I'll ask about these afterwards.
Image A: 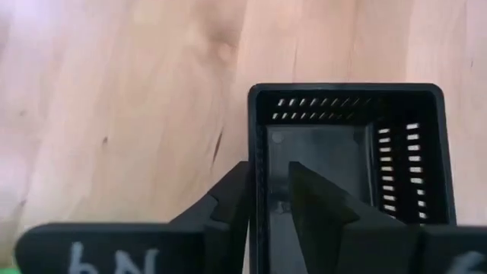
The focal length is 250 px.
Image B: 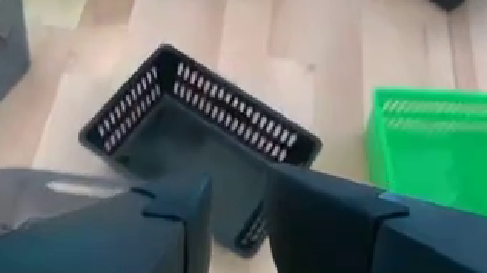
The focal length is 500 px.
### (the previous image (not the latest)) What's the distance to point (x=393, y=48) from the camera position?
around 0.209 m

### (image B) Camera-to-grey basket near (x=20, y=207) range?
around 0.379 m

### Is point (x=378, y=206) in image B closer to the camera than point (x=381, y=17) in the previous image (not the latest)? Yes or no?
yes

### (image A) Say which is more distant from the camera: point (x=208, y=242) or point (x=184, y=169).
point (x=184, y=169)

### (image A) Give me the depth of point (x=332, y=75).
around 0.205 m

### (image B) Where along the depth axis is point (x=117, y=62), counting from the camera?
around 0.471 m

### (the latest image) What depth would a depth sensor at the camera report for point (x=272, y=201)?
around 0.101 m

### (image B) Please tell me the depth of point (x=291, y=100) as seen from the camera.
around 0.487 m

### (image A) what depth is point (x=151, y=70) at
around 0.204 m

